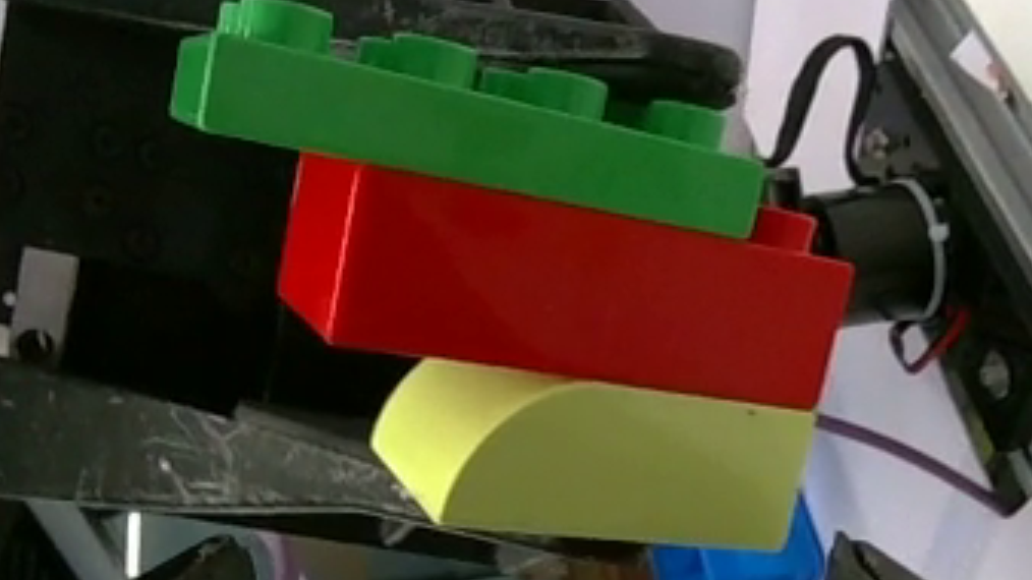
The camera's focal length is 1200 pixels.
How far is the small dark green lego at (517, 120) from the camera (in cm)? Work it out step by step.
Physical size: about 6.4 cm
Edges: (182, 54), (757, 168)
Size in pixels = sqrt((757 - 182)^2 + (168 - 54)^2) = 586 px
Depth = focal length * physical size / size in pixels = 1200 * 6.4 / 586 = 13.1 cm
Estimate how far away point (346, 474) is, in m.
0.168
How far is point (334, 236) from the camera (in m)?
0.127
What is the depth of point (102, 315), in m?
0.215
